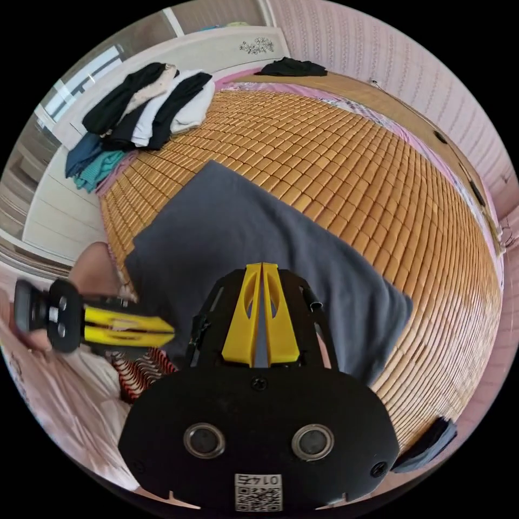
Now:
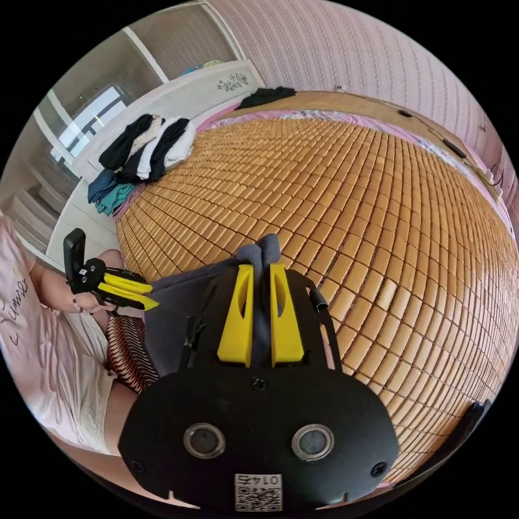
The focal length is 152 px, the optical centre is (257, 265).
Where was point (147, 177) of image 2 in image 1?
[146, 144]
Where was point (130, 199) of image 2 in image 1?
[117, 170]
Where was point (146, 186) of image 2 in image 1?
[140, 153]
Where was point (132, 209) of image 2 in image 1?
[120, 184]
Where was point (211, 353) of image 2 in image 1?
on the gripper
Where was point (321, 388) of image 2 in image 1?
on the gripper
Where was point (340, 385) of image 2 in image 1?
on the gripper
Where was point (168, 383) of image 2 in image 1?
on the gripper
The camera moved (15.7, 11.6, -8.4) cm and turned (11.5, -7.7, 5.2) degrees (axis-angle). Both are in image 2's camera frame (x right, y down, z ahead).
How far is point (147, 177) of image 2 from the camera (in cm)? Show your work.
Same point in image 1: (146, 144)
Lens distortion: too large to triangulate
Depth by eye ≈ 48.7 cm
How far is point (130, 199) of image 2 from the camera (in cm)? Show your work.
Same point in image 1: (117, 170)
Lens distortion: too large to triangulate
Depth by eye ≈ 63.2 cm
